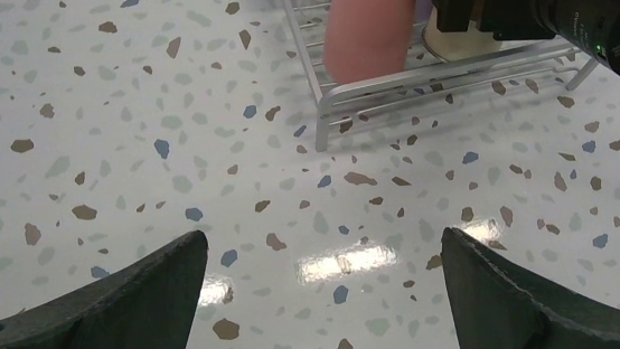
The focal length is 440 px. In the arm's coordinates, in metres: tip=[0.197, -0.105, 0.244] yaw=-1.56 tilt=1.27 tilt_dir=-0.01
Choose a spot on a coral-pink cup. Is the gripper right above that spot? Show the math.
Coral-pink cup: at (368, 34)
Going straight down, the gripper lands at: (312, 311)
Gap right in the image ~ 0.035 m
Gap up in the image ~ 0.195 m
Image right, in the arm's axes = (cos(yaw), sin(yaw)) = (cos(-1.56), sin(-1.56)) = (0.011, -1.000)
Image up, in the arm's axes = (-sin(yaw), cos(yaw)) = (1.000, 0.011)
Move = gap right * image right + gap up * image up = 0.035 * (0.011, -1.000) + 0.195 * (1.000, 0.011) = (0.195, -0.033) m
Goal = tip + move = (0.197, -0.105) + (0.195, -0.033) = (0.392, -0.138) m
Distance to move = sqrt(0.195**2 + (-0.033)**2) = 0.198 m
Lined up (within 0.02 m)? 0.198 >= 0.02, so no
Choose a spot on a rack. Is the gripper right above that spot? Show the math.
Rack: at (428, 76)
Going straight down, the gripper lands at: (312, 311)
Gap right in the image ~ 0.088 m
Gap up in the image ~ 0.175 m
Image right, in the arm's axes = (cos(yaw), sin(yaw)) = (cos(-1.56), sin(-1.56)) = (0.011, -1.000)
Image up, in the arm's axes = (-sin(yaw), cos(yaw)) = (1.000, 0.011)
Move = gap right * image right + gap up * image up = 0.088 * (0.011, -1.000) + 0.175 * (1.000, 0.011) = (0.176, -0.086) m
Goal = tip + move = (0.197, -0.105) + (0.176, -0.086) = (0.373, -0.191) m
Distance to move = sqrt(0.176**2 + (-0.086)**2) = 0.196 m
Lined up (within 0.02 m)? 0.196 >= 0.02, so no
